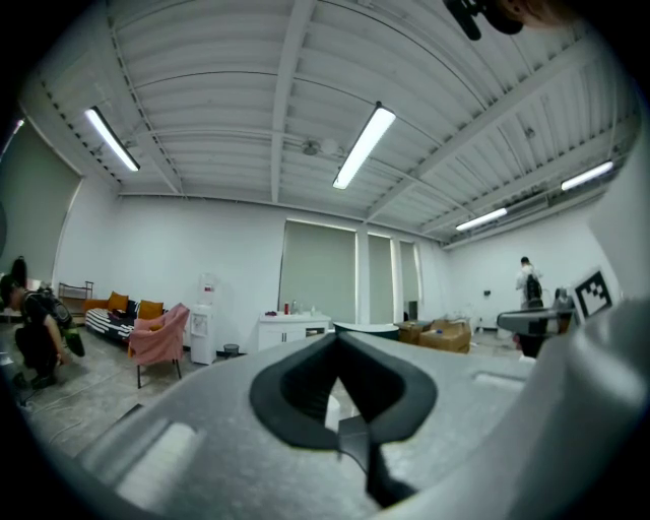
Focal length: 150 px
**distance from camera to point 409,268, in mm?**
3652 millimeters.

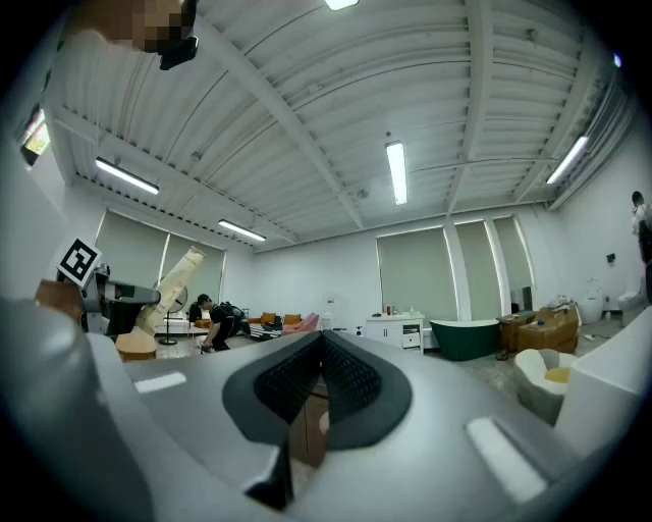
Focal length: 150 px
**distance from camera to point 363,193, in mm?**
1942 millimeters.

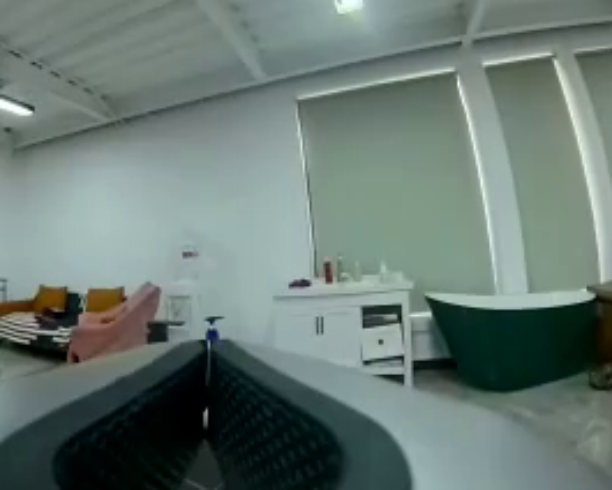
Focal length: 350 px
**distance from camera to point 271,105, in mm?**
3197 millimeters.

